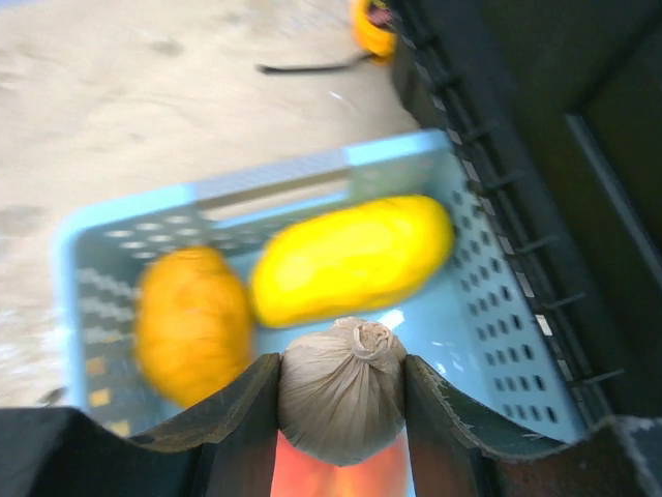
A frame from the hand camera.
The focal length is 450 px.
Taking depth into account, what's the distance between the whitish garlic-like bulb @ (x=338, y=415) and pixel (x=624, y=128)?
About 12.7 cm.

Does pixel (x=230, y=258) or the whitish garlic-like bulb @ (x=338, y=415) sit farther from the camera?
Pixel (x=230, y=258).

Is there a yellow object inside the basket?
Yes, a bright yellow object is lying in the basket.

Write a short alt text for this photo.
Gripper holding a pale bulb-shaped item over a blue basket

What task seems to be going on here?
The gripper seems to be putting a pale bulb-shaped item into a basket or taking it out.

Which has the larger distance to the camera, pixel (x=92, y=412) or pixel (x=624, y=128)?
Pixel (x=92, y=412).

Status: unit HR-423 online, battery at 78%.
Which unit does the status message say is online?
HR-423

